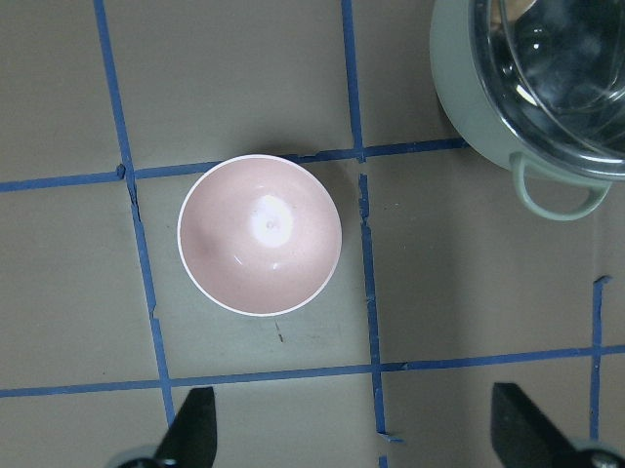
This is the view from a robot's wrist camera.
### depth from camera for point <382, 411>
Approximately 51.2 centimetres

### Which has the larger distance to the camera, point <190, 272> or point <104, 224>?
Point <104, 224>

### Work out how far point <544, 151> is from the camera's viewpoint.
Approximately 31.1 centimetres

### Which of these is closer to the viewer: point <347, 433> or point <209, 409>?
Point <209, 409>

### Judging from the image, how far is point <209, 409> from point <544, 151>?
Approximately 27.9 centimetres

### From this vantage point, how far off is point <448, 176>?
Approximately 45.8 centimetres

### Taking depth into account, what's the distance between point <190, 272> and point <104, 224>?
Approximately 13.8 centimetres

